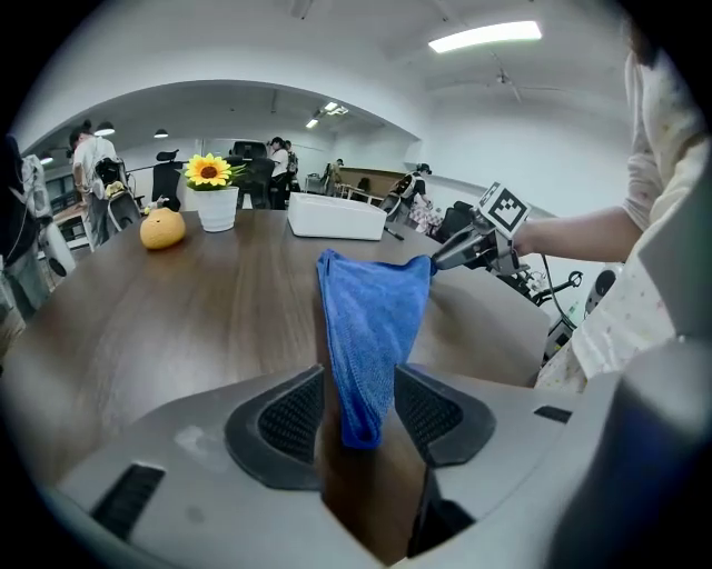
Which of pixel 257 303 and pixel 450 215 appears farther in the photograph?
pixel 450 215

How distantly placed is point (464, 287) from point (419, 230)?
250.0cm

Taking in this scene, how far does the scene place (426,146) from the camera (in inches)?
101.71

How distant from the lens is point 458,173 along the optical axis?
2268mm

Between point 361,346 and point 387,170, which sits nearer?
point 361,346

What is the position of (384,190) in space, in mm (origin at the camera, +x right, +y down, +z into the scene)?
(606, -2301, 3784)

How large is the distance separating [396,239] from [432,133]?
351.9 centimetres

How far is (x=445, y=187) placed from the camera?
2595 millimetres

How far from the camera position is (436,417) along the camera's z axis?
0.223 feet

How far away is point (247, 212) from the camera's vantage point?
1.599 ft

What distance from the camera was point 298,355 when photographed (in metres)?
0.143

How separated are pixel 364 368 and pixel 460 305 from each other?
0.235m

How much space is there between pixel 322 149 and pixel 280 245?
625.1 centimetres

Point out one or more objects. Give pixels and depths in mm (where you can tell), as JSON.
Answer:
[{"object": "orange fruit", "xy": [161, 230]}, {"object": "potted sunflower", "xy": [214, 190], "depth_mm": 258}, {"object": "towel", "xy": [372, 322], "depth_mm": 181}]

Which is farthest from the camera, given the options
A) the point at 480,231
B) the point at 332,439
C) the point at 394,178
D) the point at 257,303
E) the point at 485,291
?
the point at 394,178

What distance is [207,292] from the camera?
17.0 cm

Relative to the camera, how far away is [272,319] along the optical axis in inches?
6.65

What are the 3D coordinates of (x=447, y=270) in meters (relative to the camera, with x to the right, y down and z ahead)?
(0.241, -0.037, 0.429)
